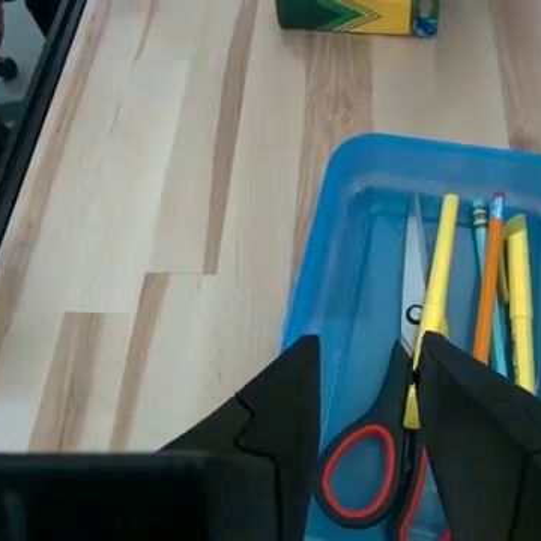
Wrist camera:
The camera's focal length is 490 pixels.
Q1. If the robot finishes with the red-handled scissors located at <379, 426> and moves on to the orange pencil located at <495, 224>, is its sideways motion in the image to the right or left?
A1. right

Q2. If the red-handled scissors located at <379, 426> and the orange pencil located at <495, 224> traded places, would the orange pencil located at <495, 224> end up to the right or left of the red-handled scissors located at <379, 426>?
A2. left

Q3. Scanning the photo bottom row first and moving up, which gets encountered earlier, the red-handled scissors located at <379, 426> or the orange pencil located at <495, 224>?
A3. the red-handled scissors

